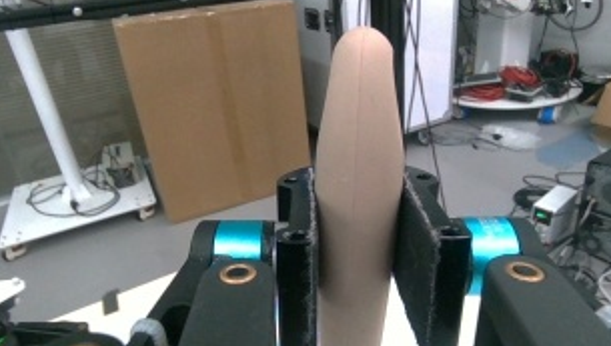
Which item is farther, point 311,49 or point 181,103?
point 311,49

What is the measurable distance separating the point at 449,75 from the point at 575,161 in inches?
32.24

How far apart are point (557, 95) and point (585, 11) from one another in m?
0.699

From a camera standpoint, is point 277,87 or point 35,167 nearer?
point 277,87

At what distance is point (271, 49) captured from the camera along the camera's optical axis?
75.65 inches

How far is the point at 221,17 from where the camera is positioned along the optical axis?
1.786 m

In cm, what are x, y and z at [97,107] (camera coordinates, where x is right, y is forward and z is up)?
(-113.6, 238.7, 36.0)

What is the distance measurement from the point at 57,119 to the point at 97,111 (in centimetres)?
43.7

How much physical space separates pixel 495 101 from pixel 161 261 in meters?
2.177

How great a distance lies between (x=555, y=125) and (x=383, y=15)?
186.0 centimetres

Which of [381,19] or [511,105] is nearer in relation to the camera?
[381,19]

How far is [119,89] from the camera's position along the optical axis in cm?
240.3

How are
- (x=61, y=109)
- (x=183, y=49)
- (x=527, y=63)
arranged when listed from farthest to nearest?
(x=527, y=63) > (x=61, y=109) > (x=183, y=49)

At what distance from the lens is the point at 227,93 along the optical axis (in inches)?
75.35

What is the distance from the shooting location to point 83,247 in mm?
1918

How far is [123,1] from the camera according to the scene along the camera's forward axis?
3.442 ft

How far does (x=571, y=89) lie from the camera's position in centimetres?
280.6

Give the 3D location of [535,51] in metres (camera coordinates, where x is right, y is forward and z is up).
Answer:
(1.702, 3.220, 0.902)

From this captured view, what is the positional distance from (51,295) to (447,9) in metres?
2.317

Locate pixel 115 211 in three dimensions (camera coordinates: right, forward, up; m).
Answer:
(-0.880, 2.010, -0.177)

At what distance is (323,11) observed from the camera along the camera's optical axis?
2163 mm

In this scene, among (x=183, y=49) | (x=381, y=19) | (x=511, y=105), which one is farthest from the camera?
(x=511, y=105)

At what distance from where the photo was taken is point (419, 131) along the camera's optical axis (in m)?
2.654
